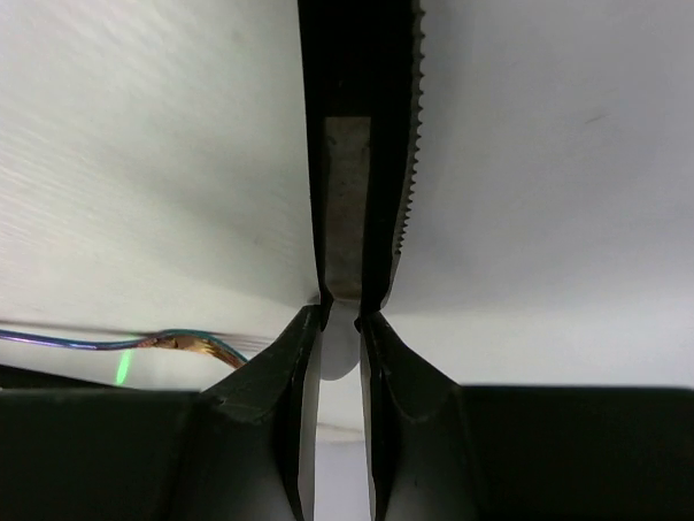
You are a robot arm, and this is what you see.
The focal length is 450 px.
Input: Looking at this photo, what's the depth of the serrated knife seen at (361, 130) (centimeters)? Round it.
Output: 7 cm
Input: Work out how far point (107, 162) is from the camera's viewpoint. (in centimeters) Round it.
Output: 8 cm
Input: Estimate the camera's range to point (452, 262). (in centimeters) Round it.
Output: 12 cm
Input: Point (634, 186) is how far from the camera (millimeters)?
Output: 86 mm
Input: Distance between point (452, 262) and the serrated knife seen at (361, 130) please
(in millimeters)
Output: 55 mm
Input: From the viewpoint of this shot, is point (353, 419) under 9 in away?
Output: no
